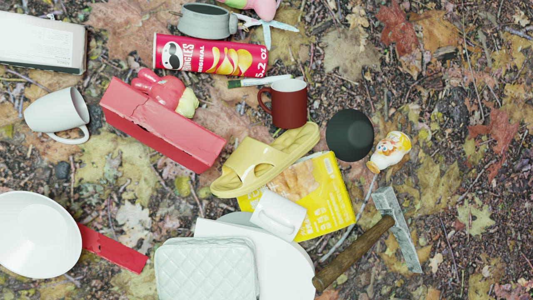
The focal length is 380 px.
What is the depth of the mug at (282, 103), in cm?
79.5
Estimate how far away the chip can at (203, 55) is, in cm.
76.6
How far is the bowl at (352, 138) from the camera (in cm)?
85.7
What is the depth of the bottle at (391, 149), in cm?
87.2
